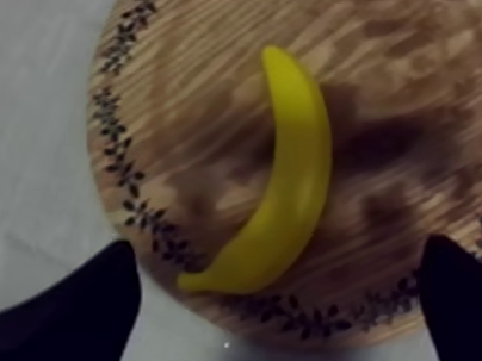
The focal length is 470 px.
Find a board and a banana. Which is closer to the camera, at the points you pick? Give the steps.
Board: pixel (421, 72), depth ≈ 26.5 cm
Banana: pixel (283, 185), depth ≈ 23.1 cm
Comparison: 23.1 < 26.5
Answer: banana
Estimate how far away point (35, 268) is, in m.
0.281
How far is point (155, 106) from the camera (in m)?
0.280
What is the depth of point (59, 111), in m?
0.293
